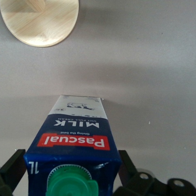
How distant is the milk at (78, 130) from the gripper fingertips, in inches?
roughly 1.4in

